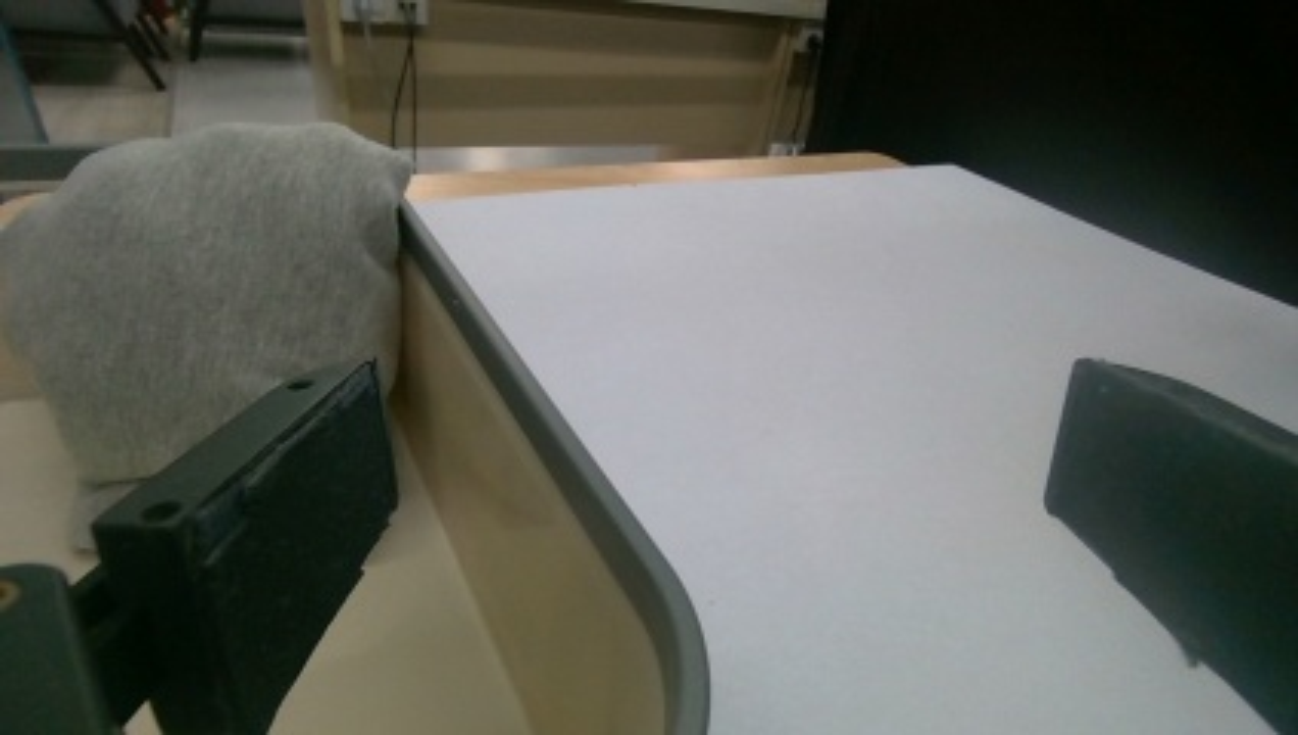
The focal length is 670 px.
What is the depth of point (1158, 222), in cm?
92.5
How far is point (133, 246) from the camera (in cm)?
20.0
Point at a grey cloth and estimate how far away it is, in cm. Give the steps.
Pixel: (200, 261)
Opposite edges: (21, 353), (396, 211)
Apparent size = √((396 - 21)² + (353 - 211)²) = 401 px
True size ≈ 12.7 cm
Depth = focal length · true size / apparent size = 670 · 12.7 / 401 = 21.2 cm
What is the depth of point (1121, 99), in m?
0.955
